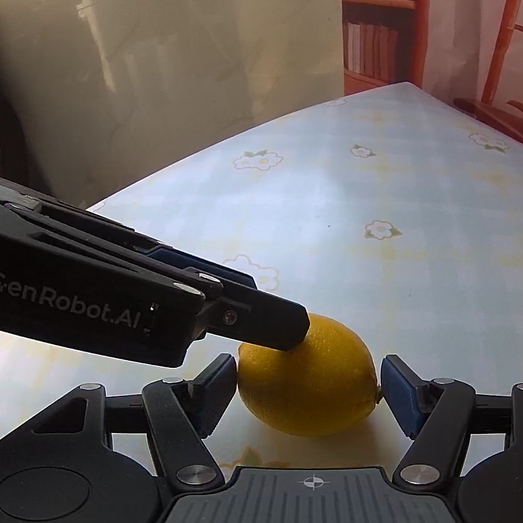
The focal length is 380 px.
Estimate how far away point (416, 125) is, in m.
0.392
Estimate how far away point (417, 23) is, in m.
0.491
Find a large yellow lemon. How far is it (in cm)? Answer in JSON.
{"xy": [319, 388], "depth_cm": 12.7}
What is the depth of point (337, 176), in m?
0.324
